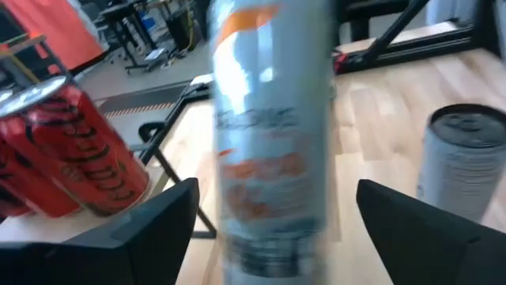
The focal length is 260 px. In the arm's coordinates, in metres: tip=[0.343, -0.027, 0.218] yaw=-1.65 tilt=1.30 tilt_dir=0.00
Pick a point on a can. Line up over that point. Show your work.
Can: at (269, 142)
Spot straight below the gripper: (278, 189)
Error right in the picture ~ 0.002 m
Error up in the picture ~ 0.003 m
Picture right, in the arm's axes = (cos(yaw), sin(yaw)) = (cos(-1.65), sin(-1.65)) = (-0.079, -0.997)
Picture up, in the arm's axes = (-sin(yaw), cos(yaw)) = (0.997, -0.079)
Move = error right * picture right + error up * picture up = 0.002 * (-0.079, -0.997) + 0.003 * (0.997, -0.079) = (0.003, -0.002) m
New position = tip + move = (0.343, -0.027) + (0.003, -0.002) = (0.346, -0.029) m
Distance to move = sqrt(0.003**2 + (-0.002)**2) = 0.004 m
Lined up before moving (within 0.02 m)? 0.004 < 0.02, so yes
